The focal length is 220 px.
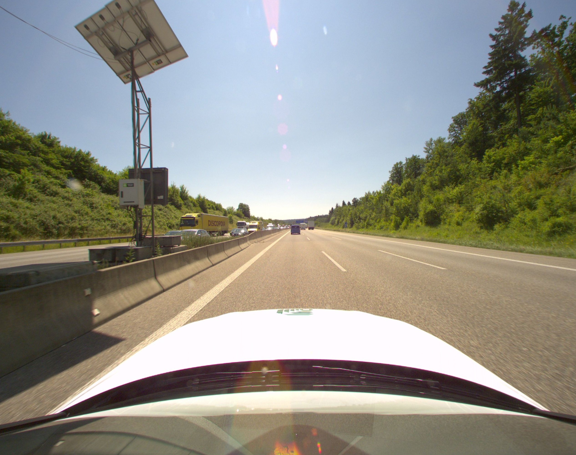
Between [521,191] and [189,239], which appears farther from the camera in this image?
[521,191]

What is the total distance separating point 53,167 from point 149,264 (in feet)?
141

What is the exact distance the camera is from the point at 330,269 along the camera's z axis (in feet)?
25.3

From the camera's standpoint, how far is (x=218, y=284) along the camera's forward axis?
5.89 m

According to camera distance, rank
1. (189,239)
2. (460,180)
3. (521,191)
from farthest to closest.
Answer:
(460,180)
(521,191)
(189,239)

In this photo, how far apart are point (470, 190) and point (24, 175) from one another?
49.5 meters

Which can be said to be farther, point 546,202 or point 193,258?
point 546,202

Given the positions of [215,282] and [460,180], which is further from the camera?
[460,180]

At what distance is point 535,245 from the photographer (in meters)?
11.9

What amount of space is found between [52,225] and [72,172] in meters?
18.4

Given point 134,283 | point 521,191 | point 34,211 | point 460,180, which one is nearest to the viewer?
point 134,283

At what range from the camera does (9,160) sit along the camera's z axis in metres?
26.9

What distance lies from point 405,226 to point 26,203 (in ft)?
153

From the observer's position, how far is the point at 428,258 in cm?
959

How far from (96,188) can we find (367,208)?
55731mm

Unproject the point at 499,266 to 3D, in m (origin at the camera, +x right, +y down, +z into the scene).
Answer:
(7.43, 1.33, 7.62)

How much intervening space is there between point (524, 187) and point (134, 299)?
2952cm

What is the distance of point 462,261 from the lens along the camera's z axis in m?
8.61

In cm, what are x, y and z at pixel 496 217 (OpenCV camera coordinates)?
(1755, -84, 1822)

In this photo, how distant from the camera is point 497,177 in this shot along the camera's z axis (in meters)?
26.6

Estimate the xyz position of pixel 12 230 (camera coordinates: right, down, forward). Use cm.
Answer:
(-2402, 25, 1972)

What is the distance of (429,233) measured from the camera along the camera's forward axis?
2499cm

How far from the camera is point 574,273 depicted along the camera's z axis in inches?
248
